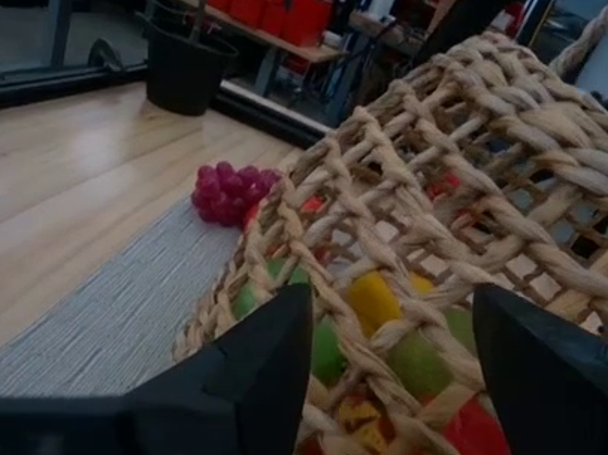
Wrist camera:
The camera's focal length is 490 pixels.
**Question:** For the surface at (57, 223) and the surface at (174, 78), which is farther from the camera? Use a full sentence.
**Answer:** Of the surface at (57, 223) and the surface at (174, 78), the more remote from the camera is the surface at (174, 78).

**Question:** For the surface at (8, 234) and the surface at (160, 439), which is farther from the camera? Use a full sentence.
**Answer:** Of the surface at (8, 234) and the surface at (160, 439), the more remote from the camera is the surface at (8, 234).

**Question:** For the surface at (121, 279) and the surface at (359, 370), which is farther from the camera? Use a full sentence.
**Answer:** Of the surface at (121, 279) and the surface at (359, 370), the more remote from the camera is the surface at (121, 279).

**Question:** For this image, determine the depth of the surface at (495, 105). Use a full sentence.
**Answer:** The surface at (495, 105) is at a depth of 16.5 cm.

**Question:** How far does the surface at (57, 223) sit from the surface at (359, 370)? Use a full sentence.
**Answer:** The straight-line distance between the surface at (359, 370) and the surface at (57, 223) is 32.5 cm.

